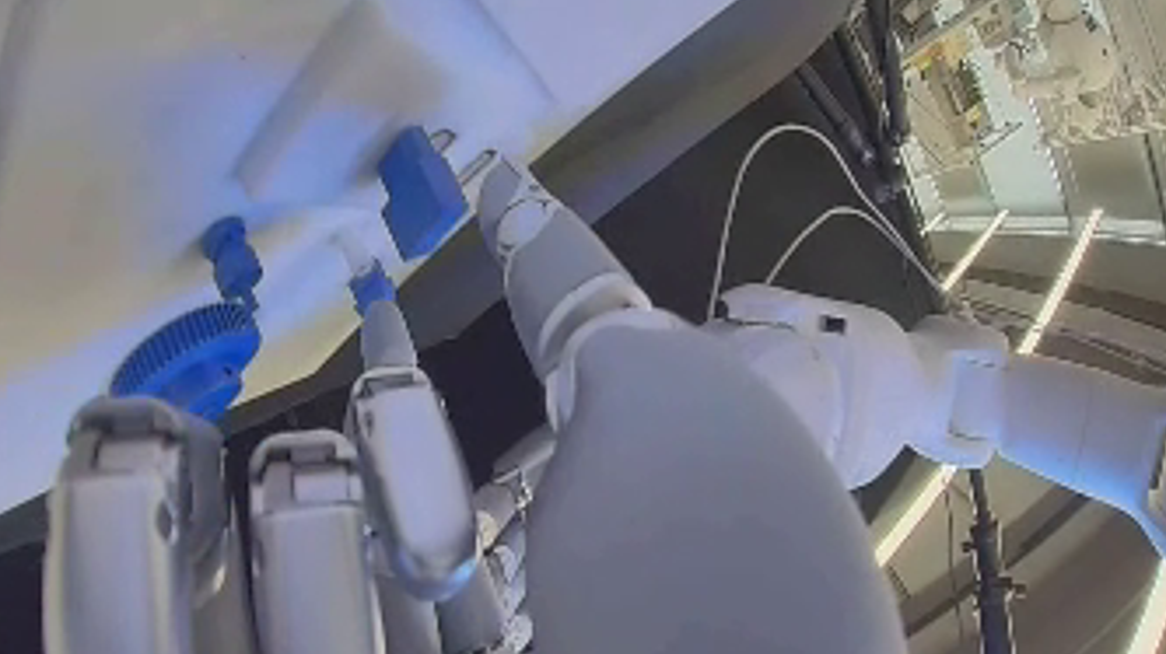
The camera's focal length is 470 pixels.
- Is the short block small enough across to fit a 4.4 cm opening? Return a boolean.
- True
